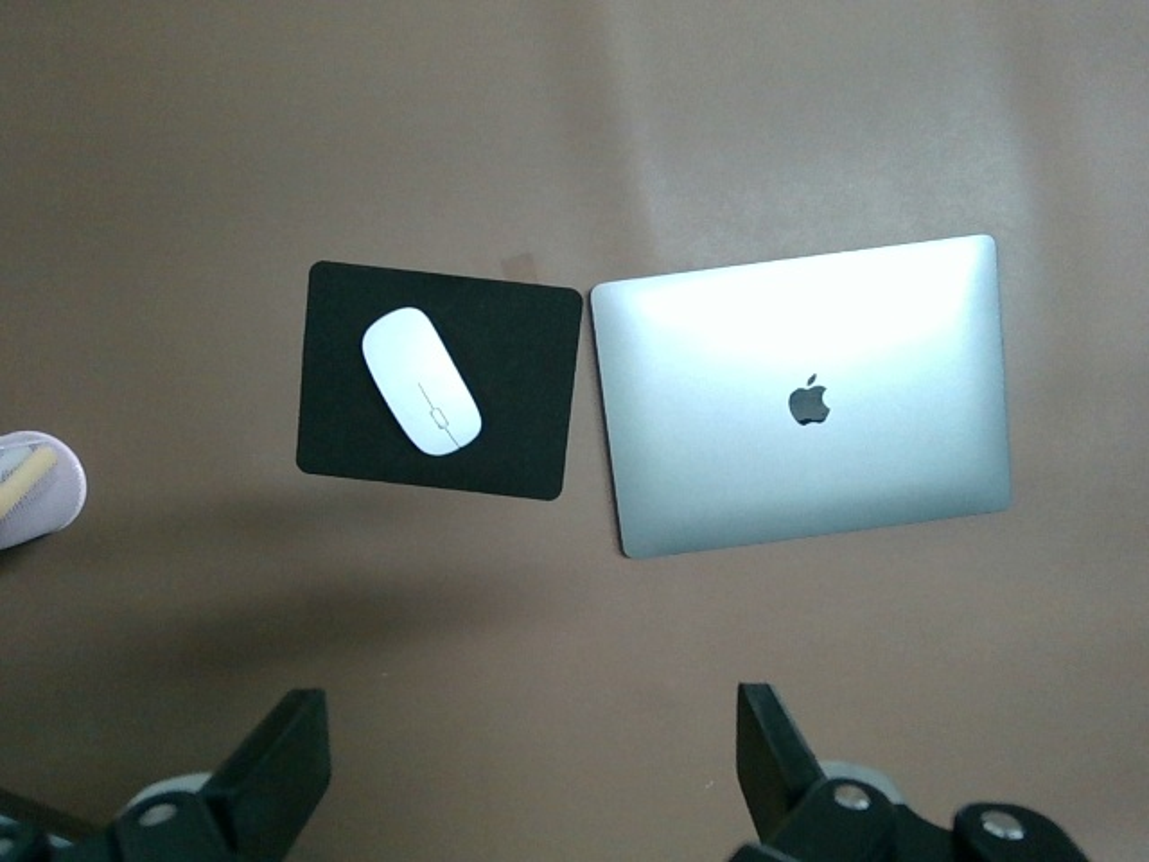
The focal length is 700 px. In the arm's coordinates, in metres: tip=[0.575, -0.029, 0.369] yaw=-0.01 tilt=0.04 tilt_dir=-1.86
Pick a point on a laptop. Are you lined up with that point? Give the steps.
Laptop: at (808, 395)
Where the gripper would land: (572, 457)
Gap right in the image ≈ 0.179 m
Gap up in the image ≈ 0.044 m
Image right, in the arm's axes = (cos(yaw), sin(yaw)) = (cos(-0.01), sin(-0.01)) = (1.000, -0.010)
Image up, in the arm's axes = (-sin(yaw), cos(yaw)) = (0.010, 1.000)
Move = gap right × image right + gap up × image up = 0.179 × (1.000, -0.010) + 0.044 × (0.010, 1.000) = (0.179, 0.042) m
New position = tip + move = (0.575, -0.029) + (0.179, 0.042) = (0.754, 0.013) m
Distance to move = √(0.179² + 0.042²) = 0.184 m
Lined up (within 0.02 m)? 0.184 ≥ 0.02, so no
